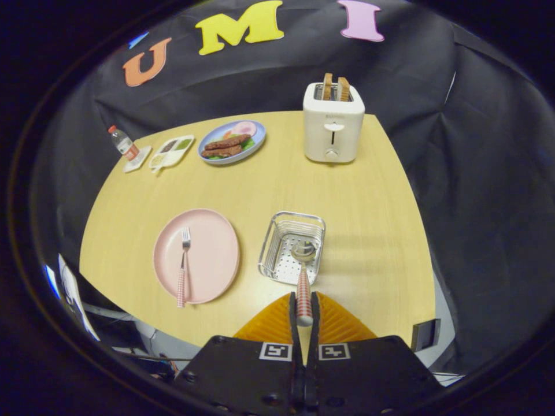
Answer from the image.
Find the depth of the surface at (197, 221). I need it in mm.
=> It's 372mm away.
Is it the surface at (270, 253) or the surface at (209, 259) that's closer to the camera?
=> The surface at (270, 253) is closest.
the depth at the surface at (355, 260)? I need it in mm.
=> 295mm from the camera.
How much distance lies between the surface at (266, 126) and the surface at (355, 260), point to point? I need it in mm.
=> Looks like 522mm.
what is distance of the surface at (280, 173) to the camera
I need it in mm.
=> Roughly 433mm.
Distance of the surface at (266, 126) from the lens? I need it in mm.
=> Maybe 558mm.
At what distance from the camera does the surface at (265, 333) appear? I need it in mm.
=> That's 77mm.
